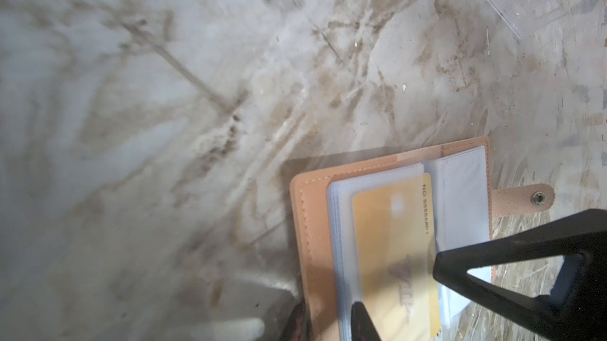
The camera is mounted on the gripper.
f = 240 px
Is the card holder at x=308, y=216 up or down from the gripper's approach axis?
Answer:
up
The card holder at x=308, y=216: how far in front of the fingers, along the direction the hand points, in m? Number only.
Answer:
0.013
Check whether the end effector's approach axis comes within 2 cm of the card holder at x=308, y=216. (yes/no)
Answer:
no
